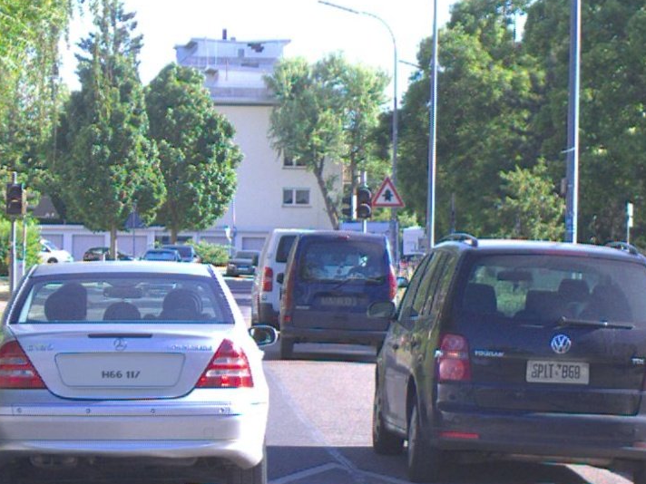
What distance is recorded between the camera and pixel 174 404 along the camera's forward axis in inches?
661

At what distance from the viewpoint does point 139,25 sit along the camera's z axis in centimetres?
7218

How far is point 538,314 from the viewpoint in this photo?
20041 mm

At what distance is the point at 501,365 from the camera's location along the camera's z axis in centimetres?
1994

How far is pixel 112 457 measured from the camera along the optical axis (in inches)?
658

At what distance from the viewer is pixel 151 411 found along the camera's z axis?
55.0 feet

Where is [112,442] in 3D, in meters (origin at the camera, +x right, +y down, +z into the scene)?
(-1.13, 1.07, 16.70)

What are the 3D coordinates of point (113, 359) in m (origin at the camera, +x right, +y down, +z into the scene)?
(-1.13, 0.63, 16.79)

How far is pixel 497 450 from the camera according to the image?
64.9 feet

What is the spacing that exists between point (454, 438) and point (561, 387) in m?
0.79

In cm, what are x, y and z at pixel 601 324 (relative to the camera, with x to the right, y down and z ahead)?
(178, 53, 2003)

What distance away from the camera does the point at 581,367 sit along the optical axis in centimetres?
1995

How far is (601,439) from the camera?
1990cm
